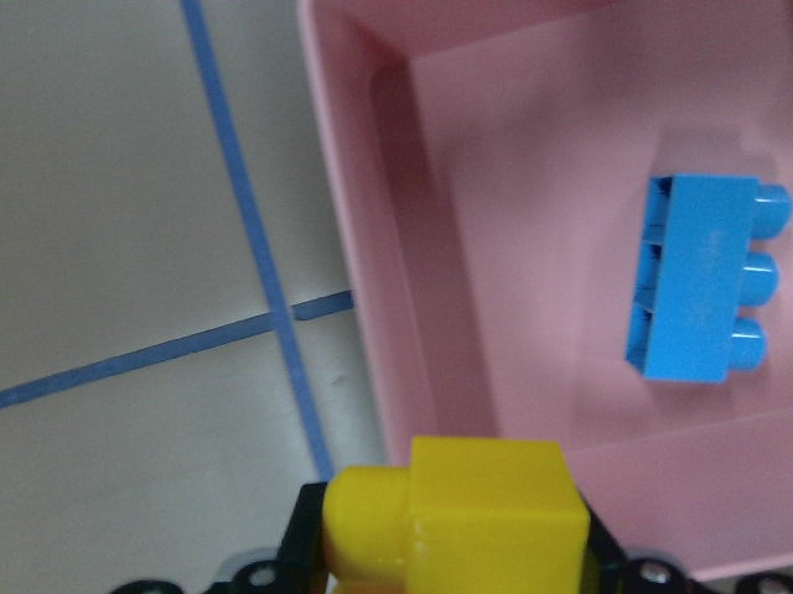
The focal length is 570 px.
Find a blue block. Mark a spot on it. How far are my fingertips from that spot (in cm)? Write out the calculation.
Where the fingertips would meet: at (444, 505), depth ≈ 16.0 cm
Blue block: at (698, 272), depth ≈ 26.4 cm
Ahead = object depth − fingertip depth = 26.4 − 16.0 = 10.4 cm
Right of the fingertips ≈ 12.5 cm
Down from the fingertips ≈ -7.0 cm
Total distance = √(ahead² + right² + down²) = √(10.4² + 12.5² + (-7.0)²) = 17.7 cm
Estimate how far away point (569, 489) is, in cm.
12.8
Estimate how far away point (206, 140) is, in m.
0.308
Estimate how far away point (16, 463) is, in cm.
34.6
